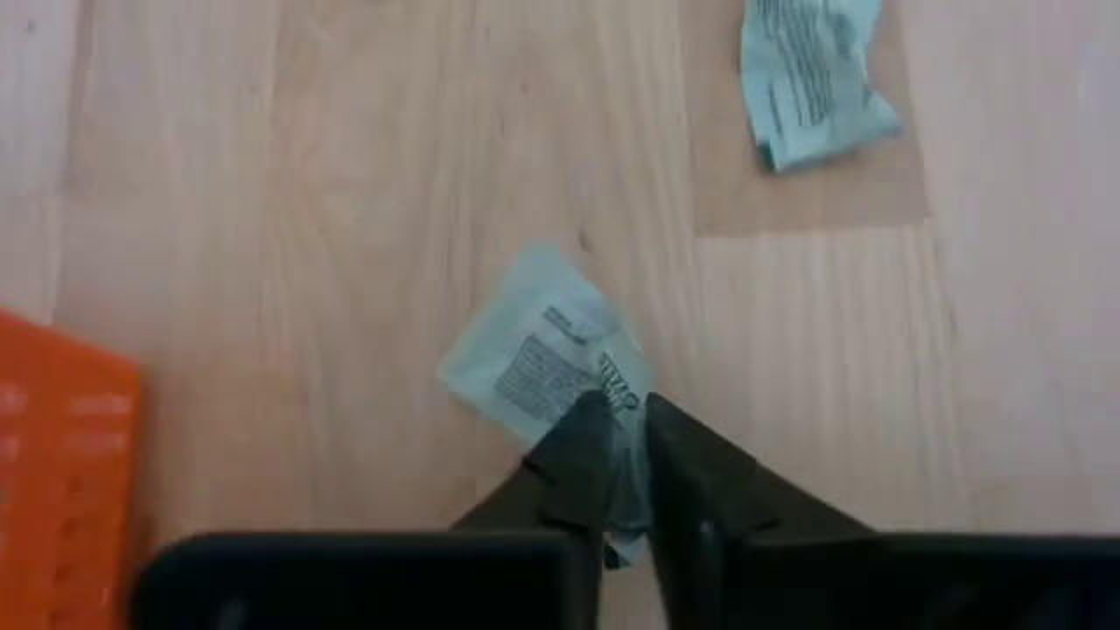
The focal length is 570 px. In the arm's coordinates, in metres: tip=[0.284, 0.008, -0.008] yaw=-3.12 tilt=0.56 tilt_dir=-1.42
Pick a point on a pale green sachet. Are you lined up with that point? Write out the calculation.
Pale green sachet: pixel (546, 357)
Where the gripper would land: (617, 416)
Offset right in the picture ≈ -0.014 m
Offset up in the picture ≈ 0.011 m
Picture right, in the arm's axes = (cos(yaw), sin(yaw)) = (cos(-3.12), sin(-3.12)) = (-1.000, -0.022)
Picture up, in the arm's axes = (-sin(yaw), cos(yaw)) = (0.022, -1.000)
Move = offset right * picture right + offset up * picture up = -0.014 * (-1.000, -0.022) + 0.011 * (0.022, -1.000) = (0.014, -0.011) m
Target = tip + move = (0.284, 0.008) + (0.014, -0.011) = (0.298, -0.003) m
Length of the move = sqrt(0.014^2 + (-0.011)^2) = 0.018 m
Lined up (within 0.02 m)? 0.018 < 0.02, so yes
